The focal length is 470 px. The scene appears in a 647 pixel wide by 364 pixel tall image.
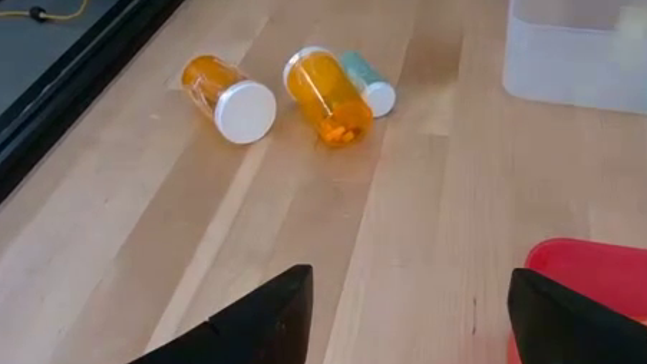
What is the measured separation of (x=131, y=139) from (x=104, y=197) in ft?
0.185

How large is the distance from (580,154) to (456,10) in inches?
8.46

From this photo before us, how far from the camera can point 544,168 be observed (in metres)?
0.311

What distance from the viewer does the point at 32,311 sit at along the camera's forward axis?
272 millimetres

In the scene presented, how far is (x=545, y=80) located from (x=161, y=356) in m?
0.351

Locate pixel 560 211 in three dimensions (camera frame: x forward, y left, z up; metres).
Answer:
(0.286, -0.153, -0.019)

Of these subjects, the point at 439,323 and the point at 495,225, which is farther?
the point at 495,225

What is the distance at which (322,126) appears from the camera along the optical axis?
33.3 cm

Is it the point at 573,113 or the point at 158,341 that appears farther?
the point at 573,113

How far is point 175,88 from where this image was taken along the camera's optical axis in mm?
404

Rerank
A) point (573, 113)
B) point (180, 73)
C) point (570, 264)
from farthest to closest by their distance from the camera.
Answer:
point (180, 73)
point (573, 113)
point (570, 264)

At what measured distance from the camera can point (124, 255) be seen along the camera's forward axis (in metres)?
0.292

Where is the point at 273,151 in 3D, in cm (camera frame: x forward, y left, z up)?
(34.4, 3.5, 2.2)

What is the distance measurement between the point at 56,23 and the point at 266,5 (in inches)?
78.32

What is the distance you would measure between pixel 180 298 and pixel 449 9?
371 mm

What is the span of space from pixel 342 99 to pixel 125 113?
0.577 ft

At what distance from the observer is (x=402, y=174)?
319 millimetres

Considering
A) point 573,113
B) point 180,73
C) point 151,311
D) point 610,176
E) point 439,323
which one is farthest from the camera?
point 180,73

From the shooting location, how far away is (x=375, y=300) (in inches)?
10.08

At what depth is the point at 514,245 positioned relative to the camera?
0.272 metres

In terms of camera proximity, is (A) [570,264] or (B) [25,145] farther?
(B) [25,145]

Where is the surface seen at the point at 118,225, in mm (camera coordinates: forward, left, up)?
(309, 130, -28)

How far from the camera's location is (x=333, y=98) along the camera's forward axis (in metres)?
0.334
